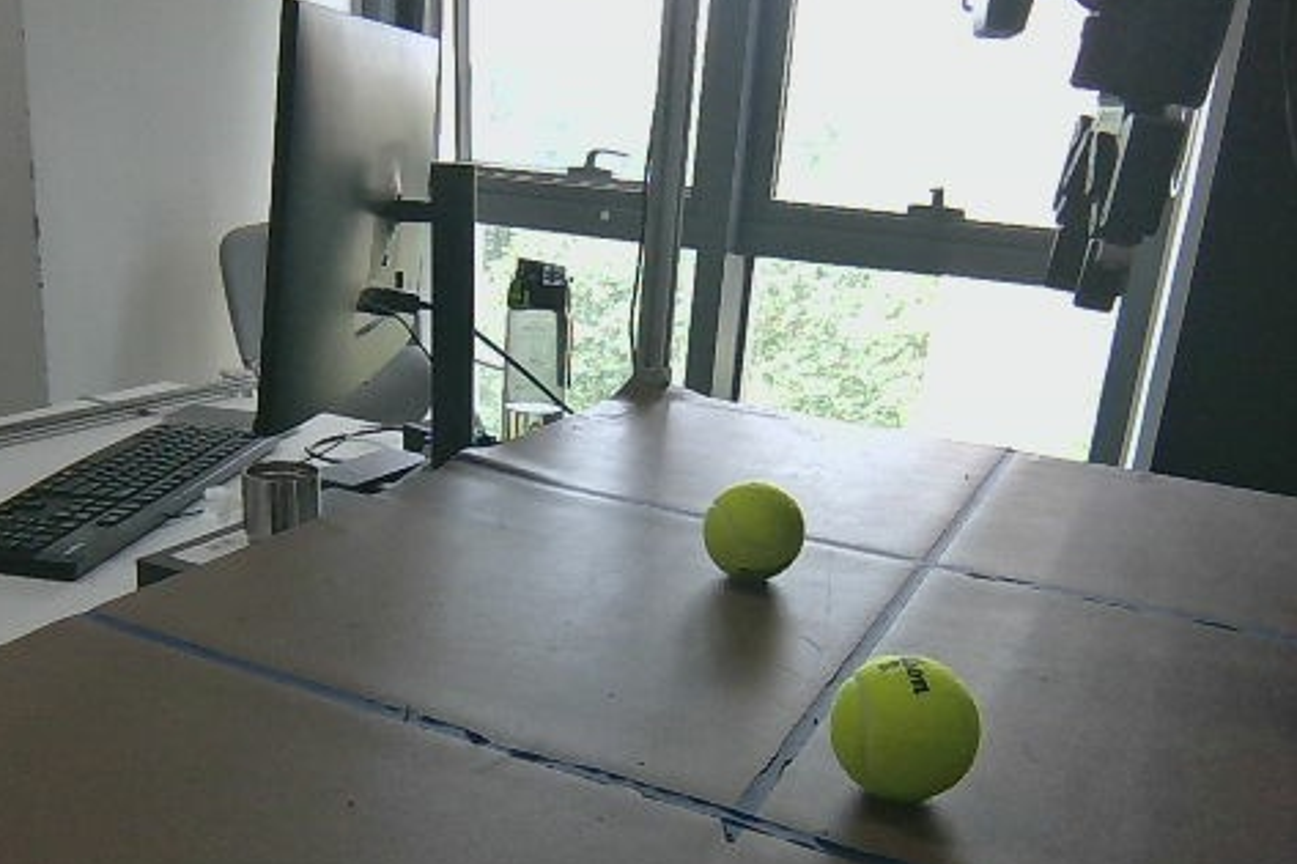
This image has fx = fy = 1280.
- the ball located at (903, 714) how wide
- The ball located at (903, 714): about 6.5 centimetres.
